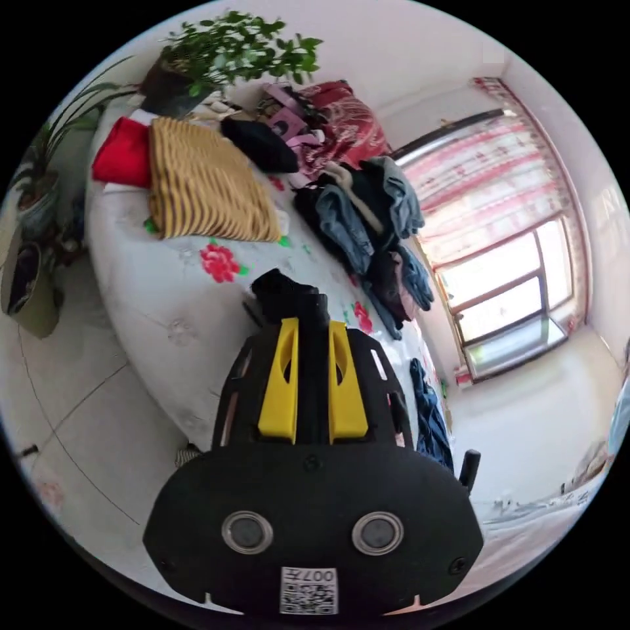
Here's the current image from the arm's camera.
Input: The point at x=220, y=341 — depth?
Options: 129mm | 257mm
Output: 257mm
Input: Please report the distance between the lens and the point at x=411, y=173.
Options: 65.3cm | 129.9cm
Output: 129.9cm
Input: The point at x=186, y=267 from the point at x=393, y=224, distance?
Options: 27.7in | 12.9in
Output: 27.7in
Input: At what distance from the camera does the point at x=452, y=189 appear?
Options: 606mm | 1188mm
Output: 1188mm
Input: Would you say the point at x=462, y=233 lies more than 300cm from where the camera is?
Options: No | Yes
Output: No
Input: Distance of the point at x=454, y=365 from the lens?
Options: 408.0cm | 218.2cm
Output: 218.2cm
